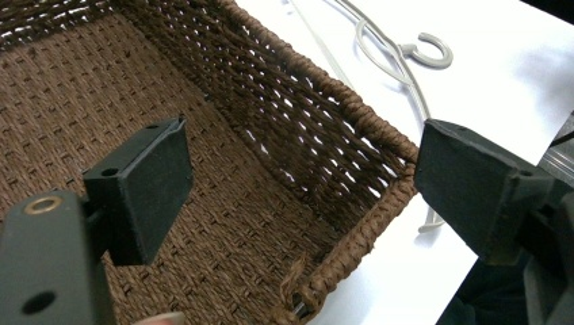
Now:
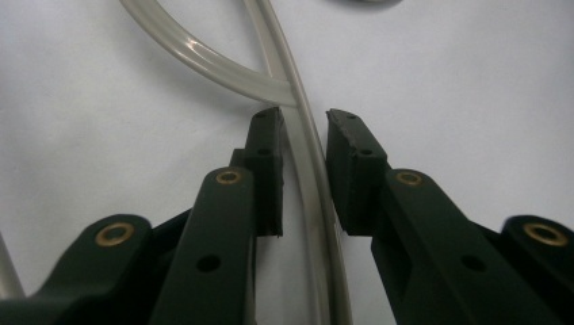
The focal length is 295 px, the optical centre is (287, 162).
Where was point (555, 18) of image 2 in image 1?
[513, 81]
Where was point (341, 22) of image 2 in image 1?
[426, 71]
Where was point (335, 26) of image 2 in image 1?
[424, 72]
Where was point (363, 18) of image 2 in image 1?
[434, 71]
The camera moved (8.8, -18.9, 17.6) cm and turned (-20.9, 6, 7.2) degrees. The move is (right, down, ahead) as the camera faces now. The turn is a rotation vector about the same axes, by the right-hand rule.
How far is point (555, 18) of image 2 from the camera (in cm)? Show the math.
Same point in image 1: (513, 81)
Lens distortion: small
With the camera's turn undone = (513, 81) rotated by (20.9, -6, -7.2) degrees = (487, -74)
Disparity in y = -74 - 18 = -92 px
Pixels from centre = -74 - 162 = -236 px
Depth = (focal length * move down - pixels from centre * move ahead) / disparity = (295 * (-18.9) - (-236) * 17.6) / (-92) = (-5575.5 - (-4153.6)) / (-92) = -1421.9 / (-92) = 15.5 cm
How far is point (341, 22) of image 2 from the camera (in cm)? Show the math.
Same point in image 1: (426, 71)
Lens distortion: small
With the camera's turn undone = (426, 71) rotated by (20.9, -6, -7.2) degrees = (393, -80)
Disparity in y = -80 - 22 = -102 px
Pixels from centre = -80 - 162 = -242 px
Depth = (focal length * move down - pixels from centre * move ahead) / disparity = (295 * (-18.9) - (-242) * 17.6) / (-102) = (-5575.5 - (-4259.2)) / (-102) = -1316.3 / (-102) = 12.9 cm
